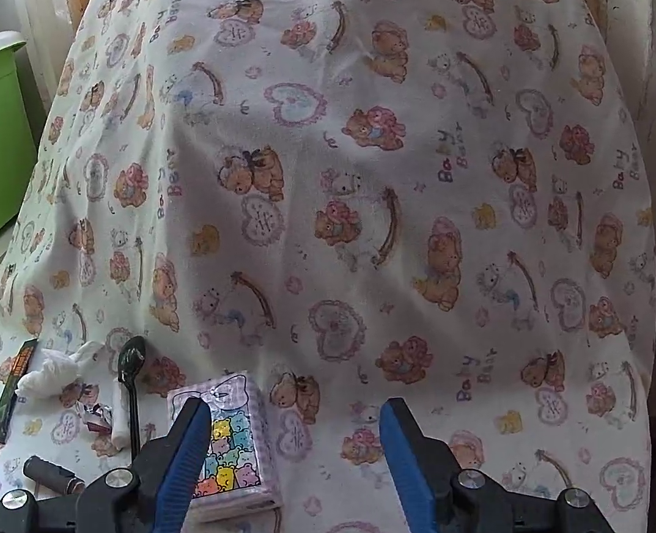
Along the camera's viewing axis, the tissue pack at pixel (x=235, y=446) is 0.160 metres out.
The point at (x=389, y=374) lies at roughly 0.211 metres from the camera.
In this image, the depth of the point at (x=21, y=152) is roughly 0.397 metres.
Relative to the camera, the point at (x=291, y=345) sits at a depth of 0.219 metres.
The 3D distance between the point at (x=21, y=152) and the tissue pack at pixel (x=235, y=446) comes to 0.534 metres.
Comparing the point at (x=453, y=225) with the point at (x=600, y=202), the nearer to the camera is the point at (x=453, y=225).
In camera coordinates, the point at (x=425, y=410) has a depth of 0.206 metres.
